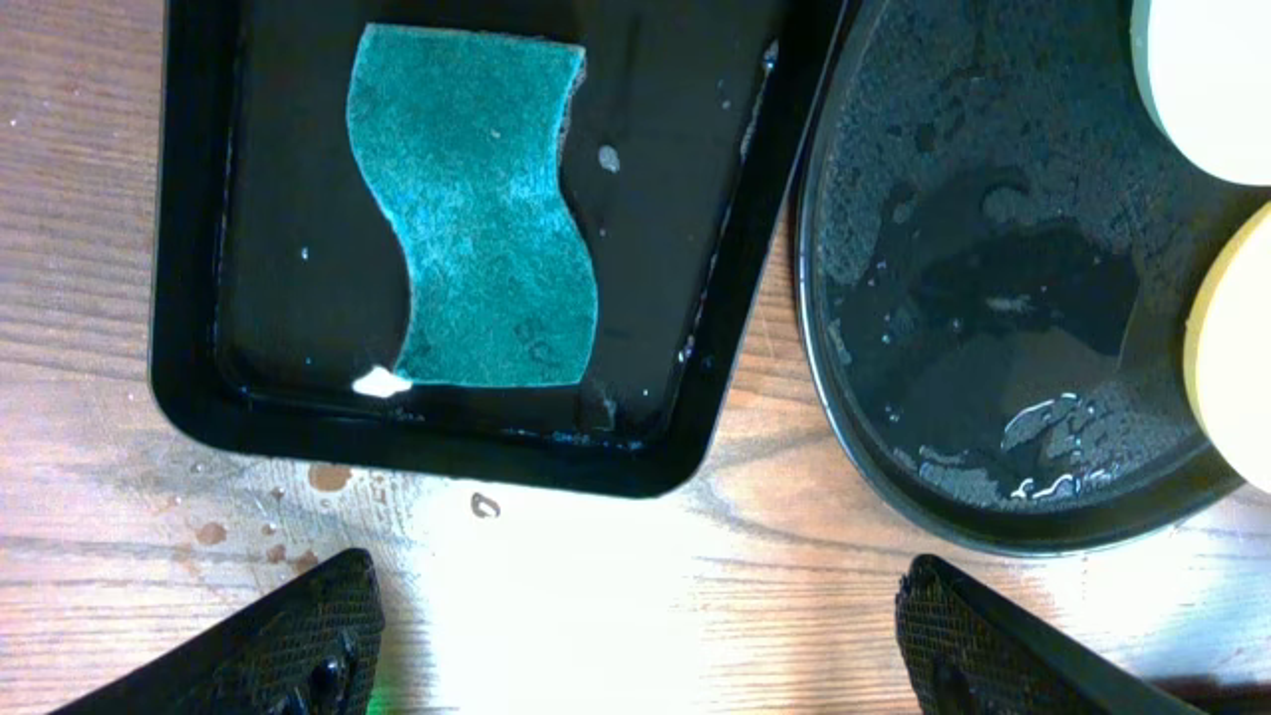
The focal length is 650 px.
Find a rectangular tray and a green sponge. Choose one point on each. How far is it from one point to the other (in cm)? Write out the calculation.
Rectangular tray: pixel (281, 267), depth ≈ 22.5 cm
Green sponge: pixel (457, 92), depth ≈ 22.0 cm
Difference in the image plane ≈ 8.7 cm
Depth difference = 22.5 - 22.0 = 0.5 cm
Straight-line distance = √(difference in the image plane² + depth difference²) = √(8.7² + 0.5²) = 8.7 cm
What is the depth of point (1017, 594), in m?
0.385
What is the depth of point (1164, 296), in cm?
32.5
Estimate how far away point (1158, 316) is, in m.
0.329
